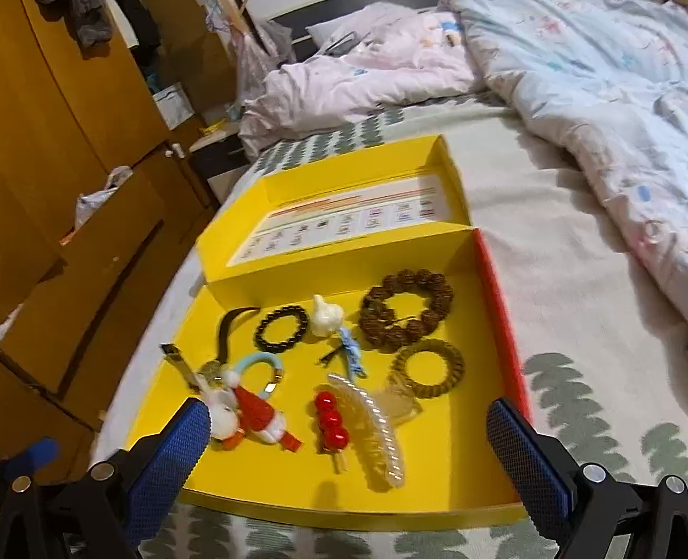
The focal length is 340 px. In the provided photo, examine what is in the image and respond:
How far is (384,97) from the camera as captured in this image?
0.78 m

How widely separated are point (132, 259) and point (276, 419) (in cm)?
106.6

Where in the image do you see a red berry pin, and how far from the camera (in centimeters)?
(331, 425), 24.2 centimeters

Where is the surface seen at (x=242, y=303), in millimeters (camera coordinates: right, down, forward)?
(-130, 30, 422)

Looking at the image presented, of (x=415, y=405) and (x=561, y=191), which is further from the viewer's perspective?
(x=561, y=191)

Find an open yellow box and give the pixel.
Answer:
[441, 480]

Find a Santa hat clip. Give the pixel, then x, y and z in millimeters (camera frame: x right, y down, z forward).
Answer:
(260, 414), at (-67, 107, 251)

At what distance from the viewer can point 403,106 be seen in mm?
798

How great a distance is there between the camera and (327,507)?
0.20 m

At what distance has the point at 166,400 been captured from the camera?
0.31 meters

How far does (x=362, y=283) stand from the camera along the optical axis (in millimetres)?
375

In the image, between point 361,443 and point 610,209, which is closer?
point 361,443

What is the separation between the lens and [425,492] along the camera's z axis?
19.2 cm

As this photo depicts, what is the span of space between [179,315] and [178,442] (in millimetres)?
428

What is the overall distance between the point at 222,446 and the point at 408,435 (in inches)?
6.78

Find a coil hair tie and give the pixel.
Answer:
(427, 367)

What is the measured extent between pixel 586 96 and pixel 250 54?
46.89 inches

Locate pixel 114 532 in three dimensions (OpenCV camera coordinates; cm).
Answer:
(-4.6, 4.9, 4.1)

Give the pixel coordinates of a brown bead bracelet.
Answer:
(405, 309)

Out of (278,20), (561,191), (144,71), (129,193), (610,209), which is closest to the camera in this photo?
(610,209)

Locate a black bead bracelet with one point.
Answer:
(282,327)

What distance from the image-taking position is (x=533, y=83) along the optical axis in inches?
21.33

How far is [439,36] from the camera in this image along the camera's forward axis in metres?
0.81
